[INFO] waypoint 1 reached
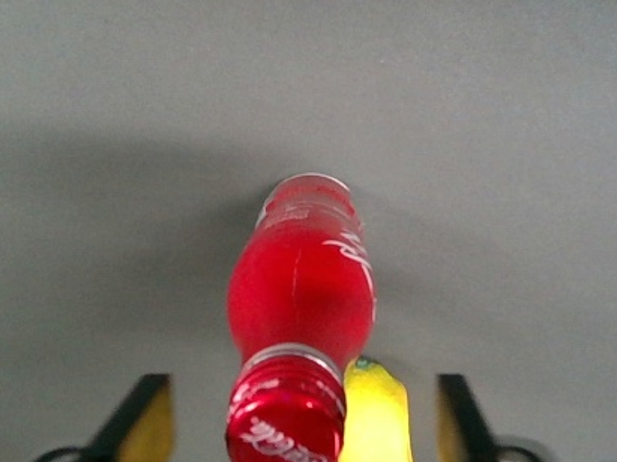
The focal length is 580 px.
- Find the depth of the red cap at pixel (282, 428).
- ~12.2 cm
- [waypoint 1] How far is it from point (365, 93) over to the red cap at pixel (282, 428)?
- ~18.6 cm
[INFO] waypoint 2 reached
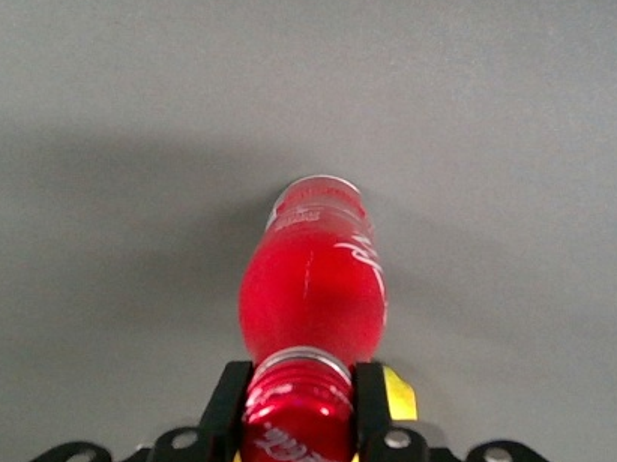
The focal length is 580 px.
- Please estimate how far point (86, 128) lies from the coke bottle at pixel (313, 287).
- ~17.2 cm
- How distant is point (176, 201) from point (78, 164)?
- ~5.0 cm
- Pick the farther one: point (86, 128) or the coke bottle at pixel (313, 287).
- Point (86, 128)
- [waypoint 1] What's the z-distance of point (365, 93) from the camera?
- ~27.1 cm
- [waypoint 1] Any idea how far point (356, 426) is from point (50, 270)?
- ~17.1 cm
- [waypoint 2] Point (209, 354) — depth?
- ~31.3 cm
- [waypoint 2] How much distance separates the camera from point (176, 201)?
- ~28.9 cm
